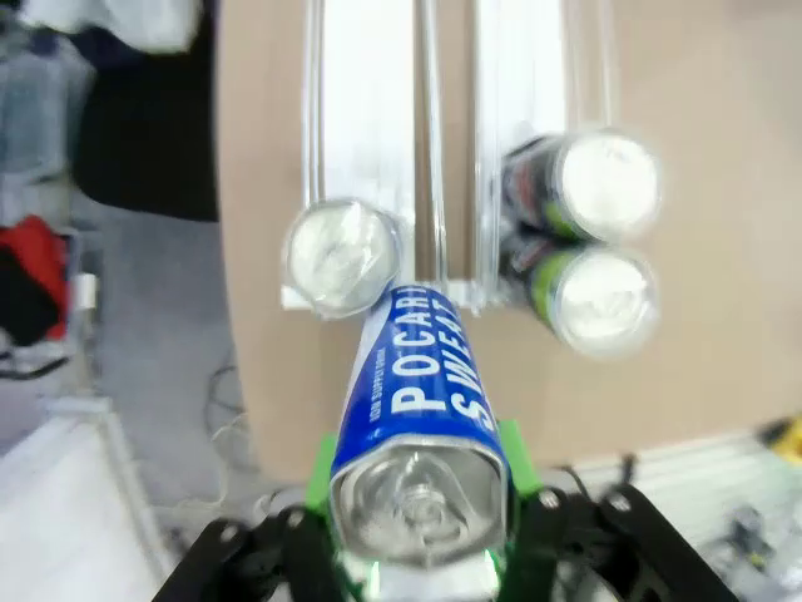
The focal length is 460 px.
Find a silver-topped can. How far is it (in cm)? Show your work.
Pixel: (594, 294)
Edge pixels: (569, 344), (587, 244)
Apparent span = √((587 - 569)² + (344 - 244)²) = 102 px
Real span ≈ 4.8 cm
Depth = focal length × real span / apparent span = 460 × 4.8 / 102 = 21.6 cm
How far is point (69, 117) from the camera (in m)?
1.020
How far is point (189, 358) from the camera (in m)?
1.271
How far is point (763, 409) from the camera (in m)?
0.390
